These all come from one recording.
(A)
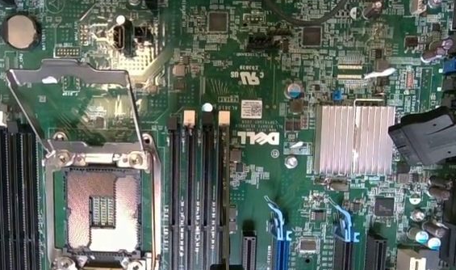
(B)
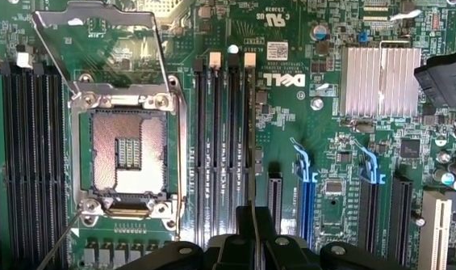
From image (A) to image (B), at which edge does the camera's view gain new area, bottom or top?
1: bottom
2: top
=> 1: bottom
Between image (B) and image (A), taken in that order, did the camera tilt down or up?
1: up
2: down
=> 1: up
